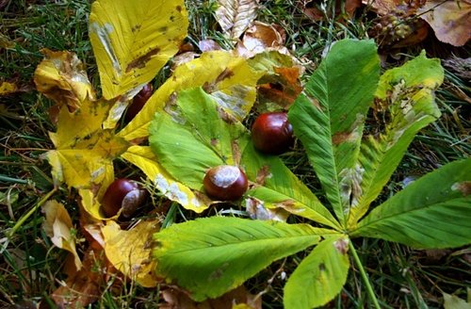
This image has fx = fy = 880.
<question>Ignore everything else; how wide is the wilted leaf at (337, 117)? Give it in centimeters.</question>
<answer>5.1</answer>
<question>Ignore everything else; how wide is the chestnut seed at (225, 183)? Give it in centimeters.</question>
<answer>3.0</answer>
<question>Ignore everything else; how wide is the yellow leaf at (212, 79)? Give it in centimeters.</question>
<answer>5.3</answer>
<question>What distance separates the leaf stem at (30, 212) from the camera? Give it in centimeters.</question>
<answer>60.1</answer>
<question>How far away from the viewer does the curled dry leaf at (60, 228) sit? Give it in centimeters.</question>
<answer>58.4</answer>
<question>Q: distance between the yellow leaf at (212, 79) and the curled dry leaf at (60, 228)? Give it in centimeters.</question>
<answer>15.2</answer>
